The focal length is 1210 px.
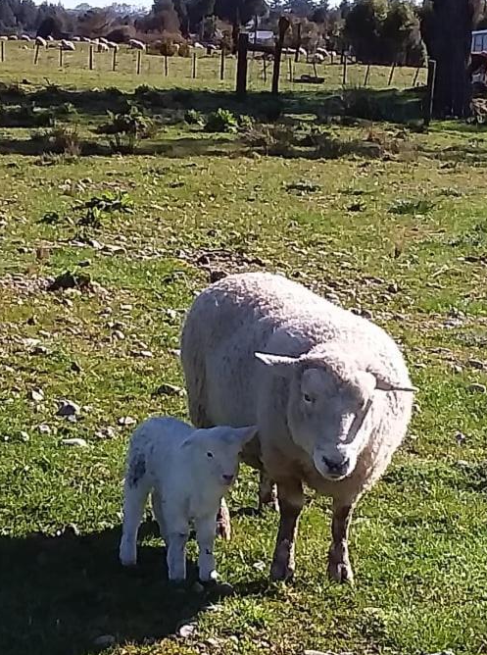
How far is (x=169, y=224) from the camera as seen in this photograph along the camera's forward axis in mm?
15978

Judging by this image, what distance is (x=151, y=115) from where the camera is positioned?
1131 inches

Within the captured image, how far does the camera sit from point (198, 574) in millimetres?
6150

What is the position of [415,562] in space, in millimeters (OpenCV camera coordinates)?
(942, 1281, 6600)

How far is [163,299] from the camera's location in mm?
11973

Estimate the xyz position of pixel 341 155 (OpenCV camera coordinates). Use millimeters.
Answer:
(1969, -3455, 24382)

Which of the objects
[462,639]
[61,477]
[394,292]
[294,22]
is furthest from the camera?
[294,22]

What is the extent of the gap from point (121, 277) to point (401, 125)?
1995 centimetres

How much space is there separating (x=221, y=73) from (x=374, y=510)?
1489 inches

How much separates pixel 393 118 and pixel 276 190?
14294mm

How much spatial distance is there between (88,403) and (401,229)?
8.74m

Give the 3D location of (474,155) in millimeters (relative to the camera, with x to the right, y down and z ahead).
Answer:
(4999, -3717, 26263)

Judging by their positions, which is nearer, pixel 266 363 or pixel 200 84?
pixel 266 363

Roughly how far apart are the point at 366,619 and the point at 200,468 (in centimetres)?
111

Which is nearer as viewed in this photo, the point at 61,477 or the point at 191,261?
the point at 61,477

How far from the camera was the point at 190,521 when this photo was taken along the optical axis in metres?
6.13

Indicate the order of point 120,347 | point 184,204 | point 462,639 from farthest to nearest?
point 184,204 → point 120,347 → point 462,639

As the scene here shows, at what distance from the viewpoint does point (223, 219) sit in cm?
1671

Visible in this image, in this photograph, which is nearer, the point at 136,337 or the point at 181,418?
the point at 181,418

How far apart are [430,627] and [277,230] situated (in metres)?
10.6

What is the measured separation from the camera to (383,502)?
295 inches

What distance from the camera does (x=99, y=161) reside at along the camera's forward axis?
21.6 m

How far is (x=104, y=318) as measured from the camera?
442 inches
